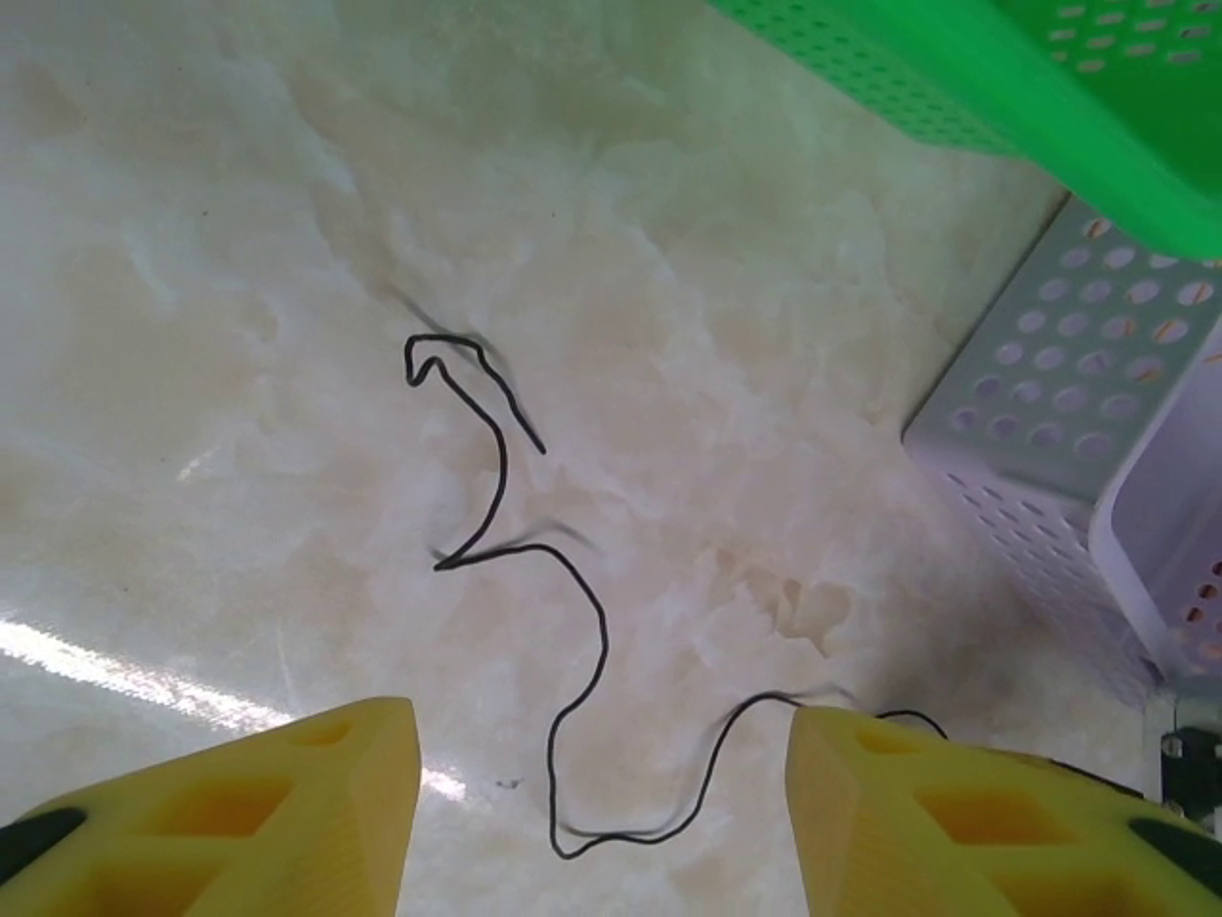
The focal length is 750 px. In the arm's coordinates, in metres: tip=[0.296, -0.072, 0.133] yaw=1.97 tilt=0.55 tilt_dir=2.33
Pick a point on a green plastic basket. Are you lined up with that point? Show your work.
Green plastic basket: pixel (1127, 56)
Spot straight below the gripper: (371, 487)
Error right in the picture ≈ 0.219 m
Error up in the picture ≈ 0.118 m
Picture right, in the arm's axes = (cos(yaw), sin(yaw)) = (cos(1.97), sin(1.97)) = (-0.389, 0.921)
Picture up, in the arm's axes = (-sin(yaw), cos(yaw)) = (-0.921, -0.389)
Move = error right × picture right + error up × picture up = 0.219 × (-0.389, 0.921) + 0.118 × (-0.921, -0.389) = (-0.194, 0.156) m
New position = tip + move = (0.296, -0.072) + (-0.194, 0.156) = (0.102, 0.084) m
Length of the move = √((-0.194)² + 0.156²) = 0.249 m
Lined up (within 0.02 m)? 0.249 ≥ 0.02, so no
